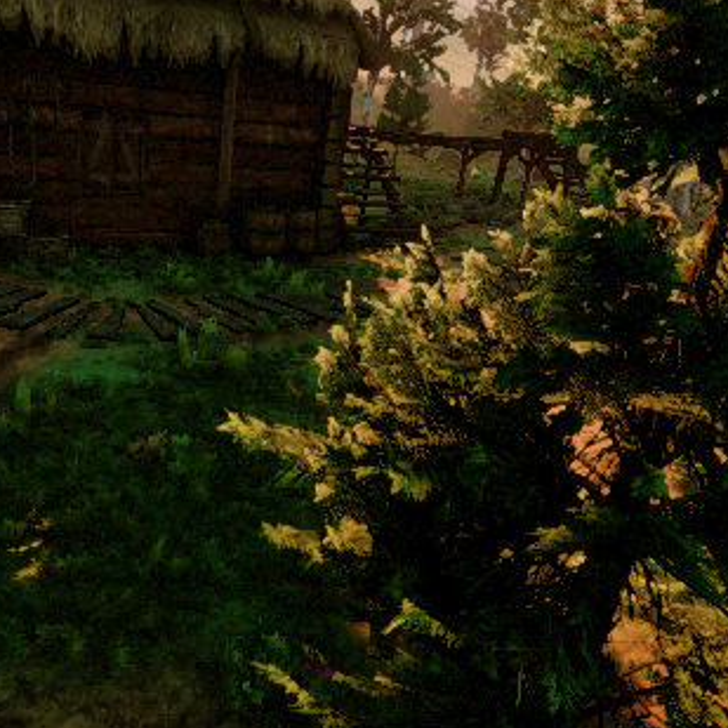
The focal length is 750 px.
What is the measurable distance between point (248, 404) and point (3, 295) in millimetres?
3931

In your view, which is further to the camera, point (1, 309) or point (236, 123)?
point (236, 123)

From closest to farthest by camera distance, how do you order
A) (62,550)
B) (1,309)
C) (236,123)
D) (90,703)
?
(90,703) < (62,550) < (1,309) < (236,123)

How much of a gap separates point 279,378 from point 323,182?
7.23 metres

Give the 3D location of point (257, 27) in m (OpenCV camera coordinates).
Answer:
(-1.76, -5.18, 12.27)

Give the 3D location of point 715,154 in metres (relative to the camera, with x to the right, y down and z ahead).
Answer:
(0.66, -0.39, 1.65)

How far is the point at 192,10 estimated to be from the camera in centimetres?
1192

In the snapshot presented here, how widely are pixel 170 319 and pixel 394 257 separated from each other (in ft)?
17.5

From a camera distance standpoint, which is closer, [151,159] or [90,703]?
[90,703]

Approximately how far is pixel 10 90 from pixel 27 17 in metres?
1.00

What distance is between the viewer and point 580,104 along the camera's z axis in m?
1.69

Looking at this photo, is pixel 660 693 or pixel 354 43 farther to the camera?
pixel 354 43

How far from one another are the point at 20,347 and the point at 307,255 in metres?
6.74

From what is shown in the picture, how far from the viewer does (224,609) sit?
14.8 feet

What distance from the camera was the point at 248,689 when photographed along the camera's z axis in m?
3.72

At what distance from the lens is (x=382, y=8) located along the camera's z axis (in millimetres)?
30420

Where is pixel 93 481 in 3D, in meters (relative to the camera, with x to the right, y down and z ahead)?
(-2.13, 0.92, 5.56)

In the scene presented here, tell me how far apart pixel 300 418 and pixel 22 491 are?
248 cm

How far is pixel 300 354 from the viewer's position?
813 centimetres

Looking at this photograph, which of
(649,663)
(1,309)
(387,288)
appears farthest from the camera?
(387,288)

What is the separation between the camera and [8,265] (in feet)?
34.4

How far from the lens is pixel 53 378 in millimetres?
6924

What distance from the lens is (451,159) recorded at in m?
38.3
